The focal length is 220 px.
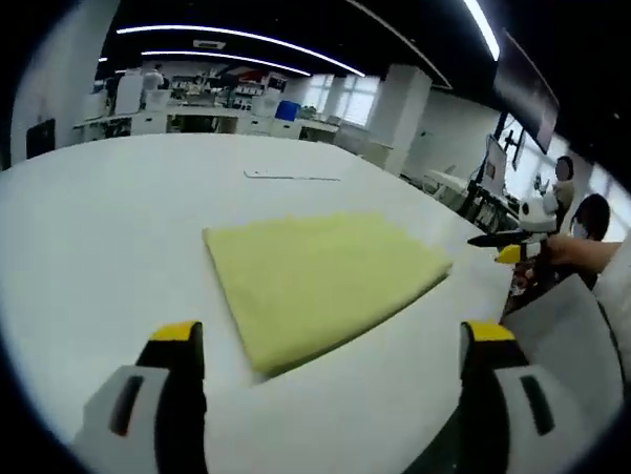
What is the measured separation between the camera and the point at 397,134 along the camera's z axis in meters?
3.821

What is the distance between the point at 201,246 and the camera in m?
0.272

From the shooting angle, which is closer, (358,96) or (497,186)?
(497,186)

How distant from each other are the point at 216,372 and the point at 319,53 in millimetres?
5735

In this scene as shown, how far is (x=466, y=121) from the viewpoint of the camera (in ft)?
11.571

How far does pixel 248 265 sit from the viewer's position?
0.869 ft

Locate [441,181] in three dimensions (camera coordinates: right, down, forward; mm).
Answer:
(1377, -611, 2103)

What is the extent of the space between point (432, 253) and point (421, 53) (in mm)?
4107

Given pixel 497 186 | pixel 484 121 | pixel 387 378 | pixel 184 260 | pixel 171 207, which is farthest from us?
pixel 484 121

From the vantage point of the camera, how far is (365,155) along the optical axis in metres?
2.754

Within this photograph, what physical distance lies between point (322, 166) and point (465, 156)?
4600mm

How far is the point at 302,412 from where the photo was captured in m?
0.134

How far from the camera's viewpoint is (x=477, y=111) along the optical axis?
3280mm

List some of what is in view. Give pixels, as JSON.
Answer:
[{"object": "white table", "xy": [99, 227]}]

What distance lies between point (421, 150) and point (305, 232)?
5233mm

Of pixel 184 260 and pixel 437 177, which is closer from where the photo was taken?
pixel 184 260

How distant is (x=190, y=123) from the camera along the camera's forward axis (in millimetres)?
2534

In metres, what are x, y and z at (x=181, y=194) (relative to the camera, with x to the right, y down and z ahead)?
(-0.261, -0.079, 0.368)
